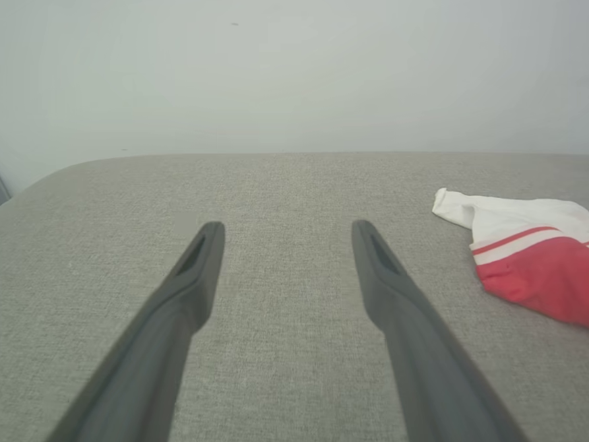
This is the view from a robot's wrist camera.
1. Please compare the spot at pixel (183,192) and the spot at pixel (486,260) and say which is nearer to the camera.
spot at pixel (486,260)
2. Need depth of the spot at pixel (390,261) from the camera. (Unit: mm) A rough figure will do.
86
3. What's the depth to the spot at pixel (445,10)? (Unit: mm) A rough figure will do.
506
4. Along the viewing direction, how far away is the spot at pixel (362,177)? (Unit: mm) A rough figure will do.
381
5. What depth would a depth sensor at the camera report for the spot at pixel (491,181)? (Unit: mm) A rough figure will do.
362
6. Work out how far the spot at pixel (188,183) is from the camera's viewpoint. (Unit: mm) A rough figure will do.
392
